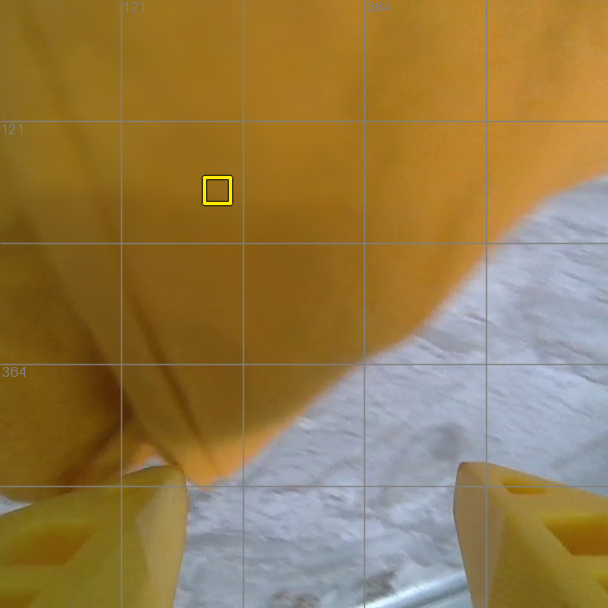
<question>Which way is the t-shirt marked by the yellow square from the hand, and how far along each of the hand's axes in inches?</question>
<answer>0.6 inches left, 2.1 inches up, 0.3 inches forward</answer>
